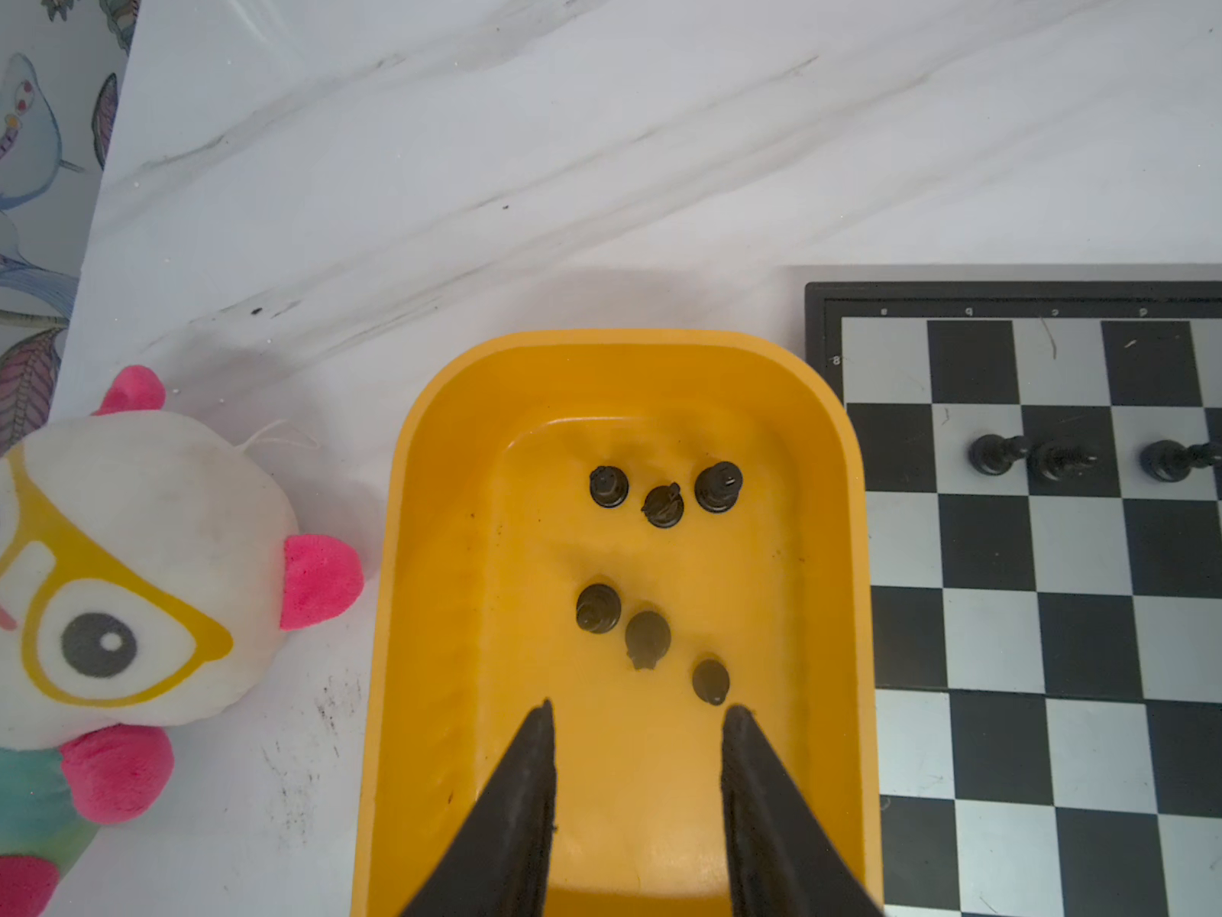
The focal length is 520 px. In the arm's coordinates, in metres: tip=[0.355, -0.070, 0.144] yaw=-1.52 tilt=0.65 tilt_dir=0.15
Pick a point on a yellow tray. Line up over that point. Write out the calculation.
Yellow tray: pixel (547, 406)
Going straight down, the gripper lands at: (657, 634)
Error right in the picture ≈ -0.048 m
Error up in the picture ≈ 0.094 m
Picture right, in the arm's axes = (cos(yaw), sin(yaw)) = (cos(-1.52), sin(-1.52)) = (0.051, -0.999)
Picture up, in the arm's axes = (-sin(yaw), cos(yaw)) = (0.999, 0.051)
Move = error right * picture right + error up * picture up = -0.048 * (0.051, -0.999) + 0.094 * (0.999, 0.051) = (0.091, 0.053) m
New position = tip + move = (0.355, -0.070) + (0.091, 0.053) = (0.446, -0.017) m
Length of the move = sqrt(0.091^2 + 0.053^2) = 0.105 m
Lined up before the move (within 0.02 m)? 0.105 >= 0.02, so no
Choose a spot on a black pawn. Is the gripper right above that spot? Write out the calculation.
Black pawn: pixel (995, 453)
Going straight down, the gripper lands at: (657, 634)
Error right in the picture ≈ 0.137 m
Error up in the picture ≈ 0.066 m
Picture right, in the arm's axes = (cos(yaw), sin(yaw)) = (cos(-1.52), sin(-1.52)) = (0.051, -0.999)
Picture up, in the arm's axes = (-sin(yaw), cos(yaw)) = (0.999, 0.051)
Move = error right * picture right + error up * picture up = 0.137 * (0.051, -0.999) + 0.066 * (0.999, 0.051) = (0.073, -0.133) m
New position = tip + move = (0.355, -0.070) + (0.073, -0.133) = (0.428, -0.203) m
Length of the move = sqrt(0.073^2 + (-0.133)^2) = 0.152 m
Lined up (within 0.02 m)? 0.152 >= 0.02, so no
